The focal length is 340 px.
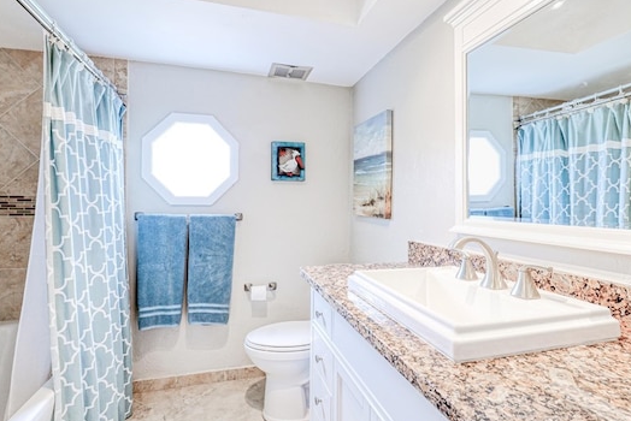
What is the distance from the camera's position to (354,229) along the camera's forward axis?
2527mm

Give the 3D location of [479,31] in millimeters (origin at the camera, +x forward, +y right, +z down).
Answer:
(1276, 617, -670)

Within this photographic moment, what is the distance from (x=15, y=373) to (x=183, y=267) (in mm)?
1002

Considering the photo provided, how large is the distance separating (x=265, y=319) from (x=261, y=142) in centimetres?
126

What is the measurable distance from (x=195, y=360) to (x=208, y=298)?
46cm

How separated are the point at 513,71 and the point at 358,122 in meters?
1.36

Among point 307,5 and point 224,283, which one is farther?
point 224,283

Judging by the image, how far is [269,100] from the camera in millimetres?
2425

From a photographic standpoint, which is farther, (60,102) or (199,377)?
(199,377)

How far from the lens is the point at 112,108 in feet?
6.15

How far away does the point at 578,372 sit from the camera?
2.04ft

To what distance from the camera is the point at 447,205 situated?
1502 mm

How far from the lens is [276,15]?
1.62 metres

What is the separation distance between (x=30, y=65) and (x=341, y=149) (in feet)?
6.48

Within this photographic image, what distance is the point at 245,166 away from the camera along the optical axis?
93.8 inches

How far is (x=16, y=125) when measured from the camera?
197 cm

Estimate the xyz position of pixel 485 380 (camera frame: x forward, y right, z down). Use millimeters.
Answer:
(596, 302, 302)

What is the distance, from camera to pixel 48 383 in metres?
1.34

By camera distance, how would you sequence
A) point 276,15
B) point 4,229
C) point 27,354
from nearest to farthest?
point 27,354 → point 276,15 → point 4,229

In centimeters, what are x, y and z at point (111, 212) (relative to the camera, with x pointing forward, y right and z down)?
(176, -105, 1)

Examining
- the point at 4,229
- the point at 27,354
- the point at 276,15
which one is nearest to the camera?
the point at 27,354

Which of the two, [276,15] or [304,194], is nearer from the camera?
[276,15]

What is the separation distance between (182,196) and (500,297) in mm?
1953
